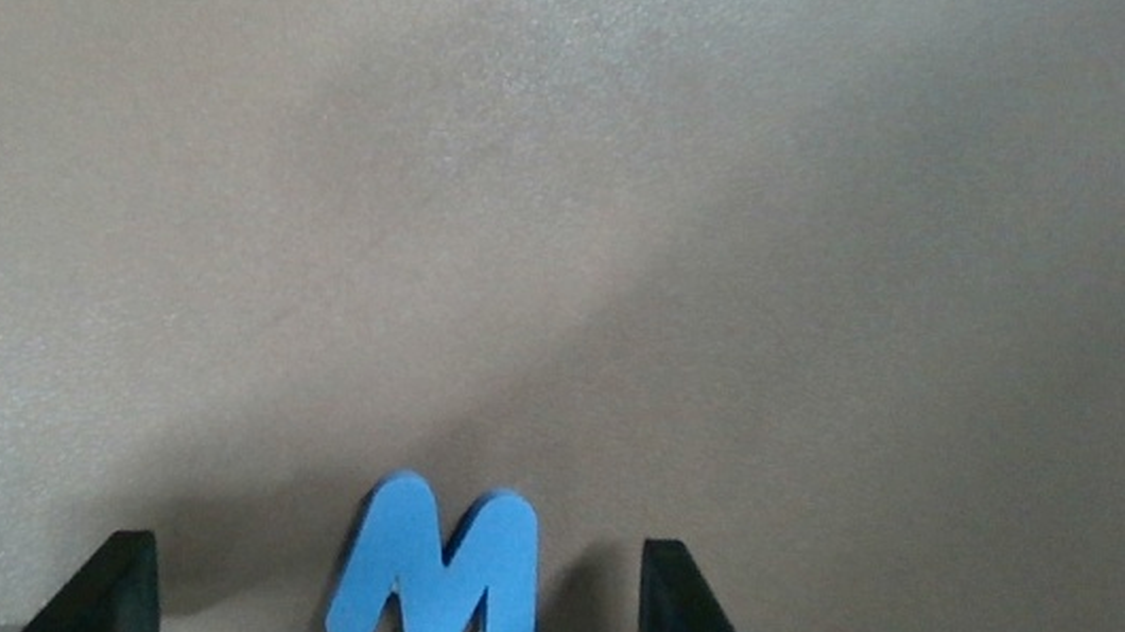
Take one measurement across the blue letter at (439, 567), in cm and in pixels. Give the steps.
Real span ≈ 3.5 cm
Edges: (351, 553), (535, 583)
Span in pixels = √((535 − 351)² + (583 − 553)²) = 186 px
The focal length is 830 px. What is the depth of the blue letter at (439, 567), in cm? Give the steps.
Depth = focal length × real span / span in pixels = 830 × 3.5 / 186 = 15.6 cm
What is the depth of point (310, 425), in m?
0.154
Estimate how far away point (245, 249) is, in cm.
15.4
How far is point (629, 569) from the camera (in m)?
0.160
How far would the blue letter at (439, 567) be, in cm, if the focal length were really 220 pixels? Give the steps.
Depth = focal length × real span / span in pixels = 220 × 3.5 / 186 = 4.1 cm
